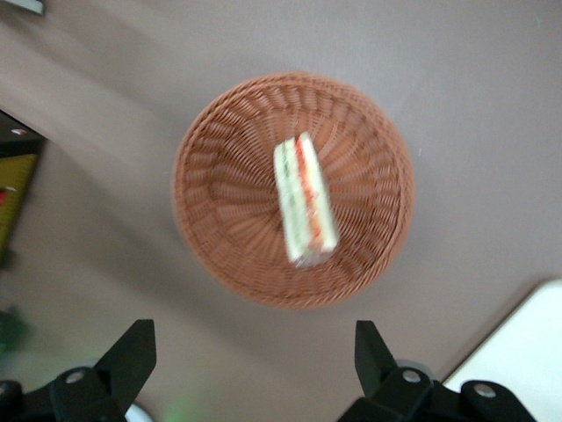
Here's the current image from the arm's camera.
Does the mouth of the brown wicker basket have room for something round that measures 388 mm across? no
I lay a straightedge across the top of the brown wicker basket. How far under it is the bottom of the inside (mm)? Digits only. 46
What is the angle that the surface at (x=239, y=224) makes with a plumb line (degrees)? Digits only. 88
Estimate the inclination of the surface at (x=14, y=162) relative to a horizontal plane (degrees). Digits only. 89
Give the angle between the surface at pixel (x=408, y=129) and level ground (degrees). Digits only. 0
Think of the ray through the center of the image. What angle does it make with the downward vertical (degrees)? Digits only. 18
